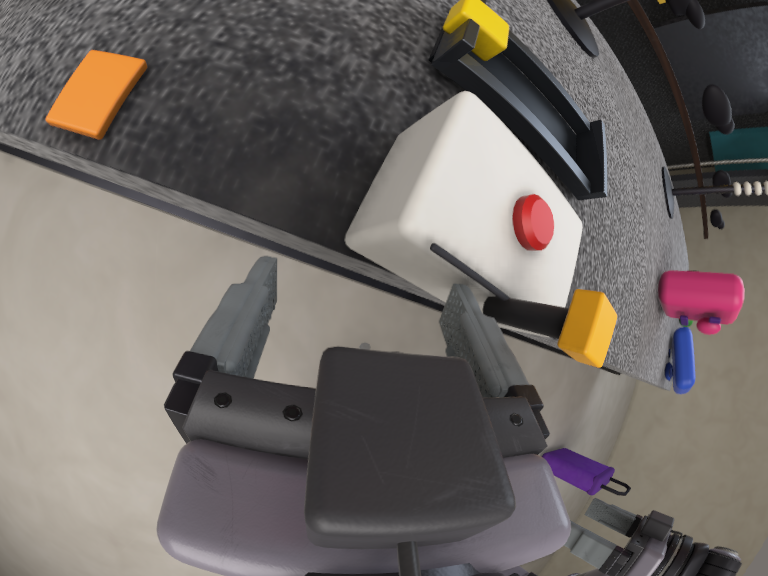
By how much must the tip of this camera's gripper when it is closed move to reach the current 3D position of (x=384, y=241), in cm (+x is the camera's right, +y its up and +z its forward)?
(1.1, 2.7, -0.3)

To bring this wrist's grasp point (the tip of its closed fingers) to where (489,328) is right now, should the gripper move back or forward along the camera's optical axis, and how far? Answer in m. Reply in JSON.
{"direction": "back", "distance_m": 0.033}

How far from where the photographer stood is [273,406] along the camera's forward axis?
0.205ft

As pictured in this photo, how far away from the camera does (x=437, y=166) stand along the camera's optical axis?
0.442 feet

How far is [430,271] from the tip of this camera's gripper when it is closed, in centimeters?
4.3

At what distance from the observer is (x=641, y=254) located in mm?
571

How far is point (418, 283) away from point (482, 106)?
13.3 centimetres

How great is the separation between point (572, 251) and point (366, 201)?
0.544ft

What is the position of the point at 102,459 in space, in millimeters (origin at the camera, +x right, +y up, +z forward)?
(-1088, -663, 601)

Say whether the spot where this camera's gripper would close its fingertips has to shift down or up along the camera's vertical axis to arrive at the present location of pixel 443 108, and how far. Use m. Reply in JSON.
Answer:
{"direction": "up", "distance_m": 0.114}

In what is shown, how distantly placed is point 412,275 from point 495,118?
0.12 metres

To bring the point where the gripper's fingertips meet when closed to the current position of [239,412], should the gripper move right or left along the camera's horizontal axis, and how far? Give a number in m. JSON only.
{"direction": "left", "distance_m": 0.023}

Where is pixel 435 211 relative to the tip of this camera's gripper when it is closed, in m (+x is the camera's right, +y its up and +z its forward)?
(0.036, 0.039, -0.023)

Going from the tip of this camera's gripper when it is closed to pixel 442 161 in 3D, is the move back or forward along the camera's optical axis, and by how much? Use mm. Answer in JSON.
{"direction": "back", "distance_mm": 22}

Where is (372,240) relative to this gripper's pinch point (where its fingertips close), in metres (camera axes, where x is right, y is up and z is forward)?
(0.005, 0.029, 0.006)

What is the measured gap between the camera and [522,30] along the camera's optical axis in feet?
1.02

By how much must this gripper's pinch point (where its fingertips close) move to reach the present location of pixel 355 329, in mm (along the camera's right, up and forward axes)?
(-93, -150, 901)

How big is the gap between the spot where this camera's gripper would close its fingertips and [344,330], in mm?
904

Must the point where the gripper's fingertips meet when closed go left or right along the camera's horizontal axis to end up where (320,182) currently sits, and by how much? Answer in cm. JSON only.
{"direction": "left", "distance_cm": 3.5}

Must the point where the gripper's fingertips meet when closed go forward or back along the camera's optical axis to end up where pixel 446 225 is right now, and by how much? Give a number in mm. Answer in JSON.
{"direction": "back", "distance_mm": 20}
